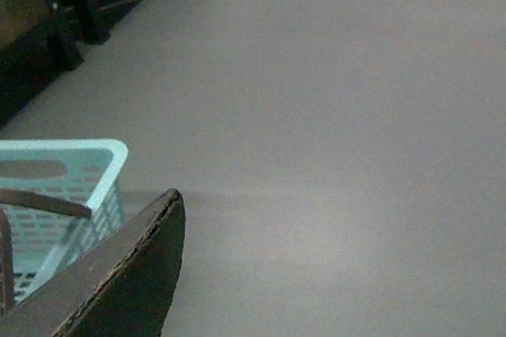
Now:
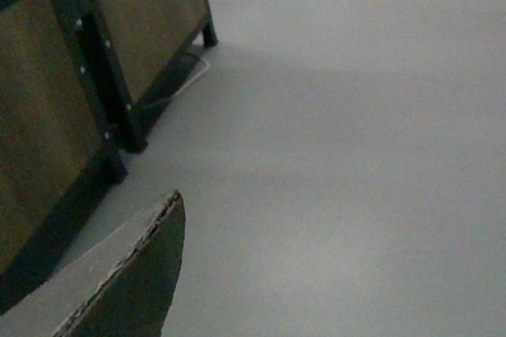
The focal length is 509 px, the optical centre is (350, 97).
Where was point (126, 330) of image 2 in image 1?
on the gripper
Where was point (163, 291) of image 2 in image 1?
on the gripper
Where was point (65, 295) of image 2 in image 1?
on the gripper
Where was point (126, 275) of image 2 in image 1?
on the gripper
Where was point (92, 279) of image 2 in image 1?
on the gripper
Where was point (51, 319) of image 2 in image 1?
on the gripper
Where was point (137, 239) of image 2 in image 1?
on the gripper
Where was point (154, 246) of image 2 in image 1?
on the gripper
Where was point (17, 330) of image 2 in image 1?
on the gripper
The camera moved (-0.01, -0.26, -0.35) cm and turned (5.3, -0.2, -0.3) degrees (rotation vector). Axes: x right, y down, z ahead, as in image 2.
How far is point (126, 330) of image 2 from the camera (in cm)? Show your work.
Match in image 1: it moves with the camera, so can't triangulate
Depth ≈ 7.8 cm
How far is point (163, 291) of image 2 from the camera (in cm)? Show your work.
Match in image 1: it moves with the camera, so can't triangulate
Depth ≈ 8.9 cm
